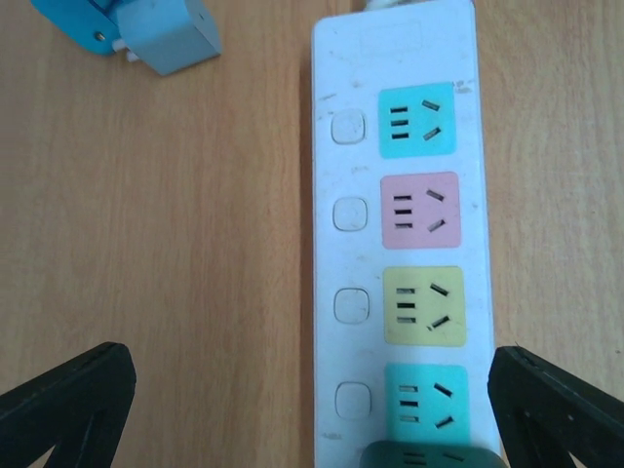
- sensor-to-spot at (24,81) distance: 10.9 inches
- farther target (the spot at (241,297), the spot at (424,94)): the spot at (241,297)
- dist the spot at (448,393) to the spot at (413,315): 1.4 inches
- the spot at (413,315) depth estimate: 6.5 inches
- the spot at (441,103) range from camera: 6.8 inches
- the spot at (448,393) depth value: 6.3 inches
